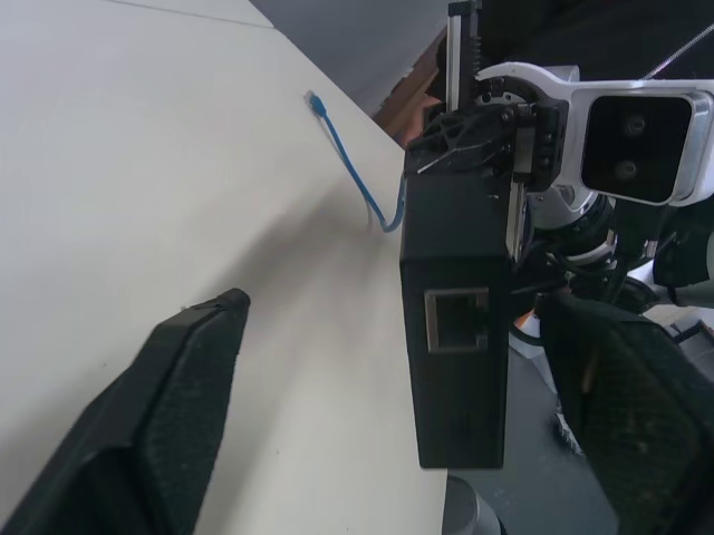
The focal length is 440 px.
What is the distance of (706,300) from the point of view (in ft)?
1.035

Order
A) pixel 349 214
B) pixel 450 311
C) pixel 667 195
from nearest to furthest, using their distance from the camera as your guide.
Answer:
1. pixel 450 311
2. pixel 667 195
3. pixel 349 214

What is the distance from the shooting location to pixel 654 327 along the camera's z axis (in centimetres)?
7.3

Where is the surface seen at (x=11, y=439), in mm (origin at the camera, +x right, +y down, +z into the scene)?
(-91, 45, 114)

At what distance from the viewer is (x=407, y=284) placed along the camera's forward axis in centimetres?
8.1

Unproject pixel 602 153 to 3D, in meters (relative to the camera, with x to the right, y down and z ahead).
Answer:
(0.089, -0.042, 0.157)

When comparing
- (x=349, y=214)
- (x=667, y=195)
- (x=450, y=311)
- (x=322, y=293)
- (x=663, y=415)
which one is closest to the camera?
(x=663, y=415)

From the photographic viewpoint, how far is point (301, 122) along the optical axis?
0.399 m

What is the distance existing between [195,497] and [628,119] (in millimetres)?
167

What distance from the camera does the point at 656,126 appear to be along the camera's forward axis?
0.142 m

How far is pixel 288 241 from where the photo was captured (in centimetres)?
25.7

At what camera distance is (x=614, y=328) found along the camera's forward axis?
0.235 ft

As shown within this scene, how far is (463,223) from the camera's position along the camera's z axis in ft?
0.291

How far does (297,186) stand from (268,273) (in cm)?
10.2

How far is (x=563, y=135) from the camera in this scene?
0.163 metres

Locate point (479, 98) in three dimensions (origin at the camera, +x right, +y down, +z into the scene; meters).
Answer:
(0.048, -0.068, 0.174)

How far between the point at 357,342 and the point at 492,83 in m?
0.148

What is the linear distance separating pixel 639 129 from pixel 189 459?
16.4 cm

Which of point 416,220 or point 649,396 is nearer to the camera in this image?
point 649,396

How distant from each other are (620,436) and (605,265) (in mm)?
298

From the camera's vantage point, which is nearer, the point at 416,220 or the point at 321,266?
the point at 416,220

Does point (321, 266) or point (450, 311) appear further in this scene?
point (321, 266)

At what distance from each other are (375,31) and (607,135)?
2.723ft
